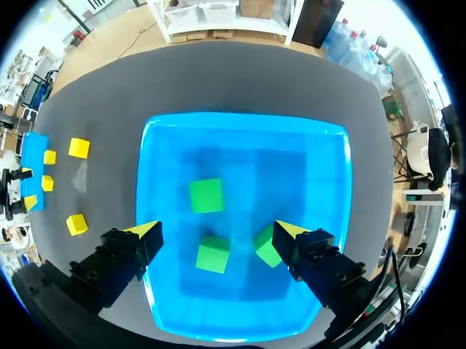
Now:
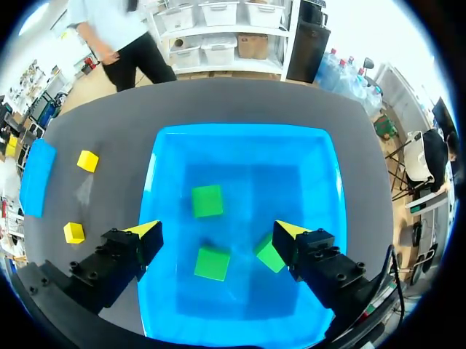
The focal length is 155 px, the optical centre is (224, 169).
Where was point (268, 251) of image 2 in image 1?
[267, 249]
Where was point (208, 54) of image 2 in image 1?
[207, 12]
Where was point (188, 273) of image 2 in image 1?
[190, 263]
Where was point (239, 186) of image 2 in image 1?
[241, 176]
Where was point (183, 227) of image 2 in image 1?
[183, 218]
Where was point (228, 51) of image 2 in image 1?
[229, 10]
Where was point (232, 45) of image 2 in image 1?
[233, 4]
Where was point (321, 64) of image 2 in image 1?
[330, 31]
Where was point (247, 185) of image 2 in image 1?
[249, 174]
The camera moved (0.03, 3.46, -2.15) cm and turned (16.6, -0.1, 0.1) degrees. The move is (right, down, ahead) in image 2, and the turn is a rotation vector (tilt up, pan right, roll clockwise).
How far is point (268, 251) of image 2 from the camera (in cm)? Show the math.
In image 1: (267, 249)
Lens distortion: too large to triangulate
Depth ~ 12.4 cm
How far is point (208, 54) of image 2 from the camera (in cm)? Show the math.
In image 1: (207, 12)
Lens distortion: too large to triangulate
Depth ~ 102.7 cm
